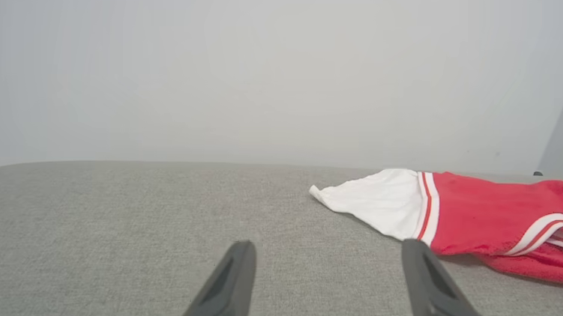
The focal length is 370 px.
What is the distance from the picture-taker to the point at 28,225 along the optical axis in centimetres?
34.5

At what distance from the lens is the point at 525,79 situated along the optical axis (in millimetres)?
672

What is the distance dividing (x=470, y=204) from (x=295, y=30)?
17.16 inches

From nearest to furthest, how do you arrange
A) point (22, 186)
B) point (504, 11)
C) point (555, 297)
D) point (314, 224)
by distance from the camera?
point (555, 297) → point (314, 224) → point (22, 186) → point (504, 11)

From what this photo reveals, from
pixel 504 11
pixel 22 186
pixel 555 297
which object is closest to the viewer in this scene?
pixel 555 297

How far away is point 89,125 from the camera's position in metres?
0.704

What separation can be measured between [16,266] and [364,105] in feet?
1.845

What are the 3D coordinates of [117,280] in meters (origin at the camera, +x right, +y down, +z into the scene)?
(-0.118, 0.088, 0.272)

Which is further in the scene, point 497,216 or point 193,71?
point 193,71

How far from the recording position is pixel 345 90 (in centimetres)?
68.0

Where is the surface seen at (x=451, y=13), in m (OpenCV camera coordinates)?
(0.290, -0.248, 0.632)

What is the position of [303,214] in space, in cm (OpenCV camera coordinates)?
(2.2, 5.4, 35.1)

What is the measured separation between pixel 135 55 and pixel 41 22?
0.134 metres

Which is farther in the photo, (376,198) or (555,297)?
(376,198)

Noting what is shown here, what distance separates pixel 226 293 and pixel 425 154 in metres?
0.713

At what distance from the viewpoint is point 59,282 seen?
10.72 inches

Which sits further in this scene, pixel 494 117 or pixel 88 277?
pixel 494 117

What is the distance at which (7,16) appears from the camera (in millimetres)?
625

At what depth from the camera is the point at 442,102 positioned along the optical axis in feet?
2.260

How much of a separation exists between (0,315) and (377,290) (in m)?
0.253

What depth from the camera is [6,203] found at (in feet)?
1.264

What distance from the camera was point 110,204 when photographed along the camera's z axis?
1.223 ft

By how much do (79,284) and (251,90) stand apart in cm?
46.8
